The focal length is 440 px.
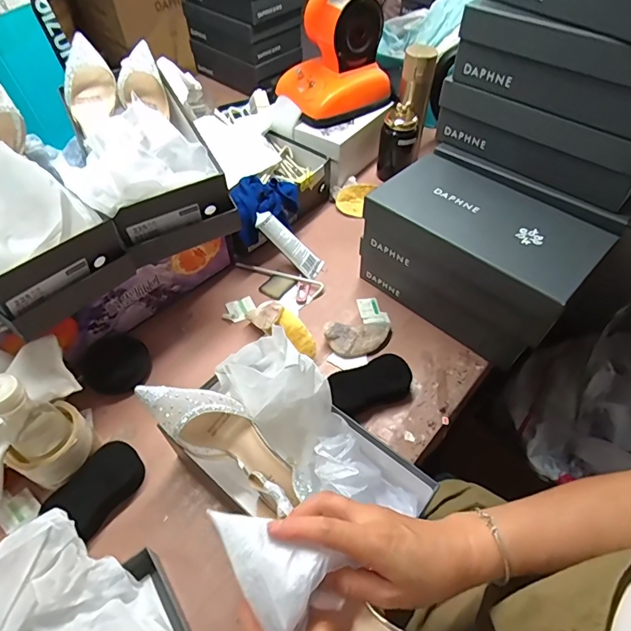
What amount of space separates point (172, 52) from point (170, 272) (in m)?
2.030

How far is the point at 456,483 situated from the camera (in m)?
0.591

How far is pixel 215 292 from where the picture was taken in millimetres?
774

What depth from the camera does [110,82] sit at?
26.24 inches

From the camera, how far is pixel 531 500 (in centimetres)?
36.5

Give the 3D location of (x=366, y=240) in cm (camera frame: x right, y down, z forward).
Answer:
(8.0, -11.8, 68.9)

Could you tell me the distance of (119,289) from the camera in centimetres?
64.9

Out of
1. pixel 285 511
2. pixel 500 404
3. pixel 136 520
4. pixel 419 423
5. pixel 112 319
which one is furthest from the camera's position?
pixel 500 404

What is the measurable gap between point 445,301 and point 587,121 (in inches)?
11.22

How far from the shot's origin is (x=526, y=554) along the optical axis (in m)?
0.339

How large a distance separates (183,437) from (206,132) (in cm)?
71.2

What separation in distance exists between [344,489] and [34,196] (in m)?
0.424

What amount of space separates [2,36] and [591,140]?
82.3 cm

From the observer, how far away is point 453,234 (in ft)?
1.856

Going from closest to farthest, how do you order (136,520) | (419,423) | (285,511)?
(285,511) → (136,520) → (419,423)

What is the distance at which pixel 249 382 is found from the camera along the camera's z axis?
0.514 metres

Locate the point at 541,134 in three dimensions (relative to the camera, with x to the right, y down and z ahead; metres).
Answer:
(0.310, -0.249, 0.602)

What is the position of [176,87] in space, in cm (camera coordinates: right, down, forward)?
(-29.9, -49.0, 93.9)

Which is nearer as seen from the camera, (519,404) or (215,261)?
(215,261)

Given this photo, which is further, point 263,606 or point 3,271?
point 3,271

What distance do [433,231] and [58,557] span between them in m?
0.563

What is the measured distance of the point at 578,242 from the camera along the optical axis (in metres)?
0.555
